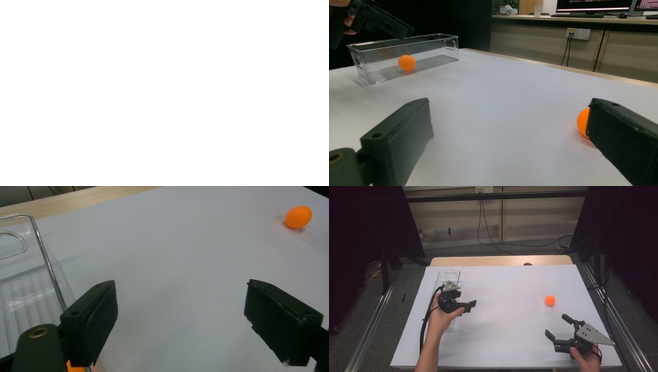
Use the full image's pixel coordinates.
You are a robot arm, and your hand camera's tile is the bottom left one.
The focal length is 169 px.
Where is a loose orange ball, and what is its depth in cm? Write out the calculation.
Pixel: (299, 218)
Endpoints: (290, 209), (305, 225)
Span in pixels = √((305 - 290)² + (225 - 209)²) = 22 px
Physical span ≈ 4.0 cm
Distance = focal length × physical span / span in pixels = 169 × 4.0 / 22 = 30.7 cm
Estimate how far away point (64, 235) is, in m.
0.262
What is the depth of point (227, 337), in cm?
19.5
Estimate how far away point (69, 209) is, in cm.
33.5
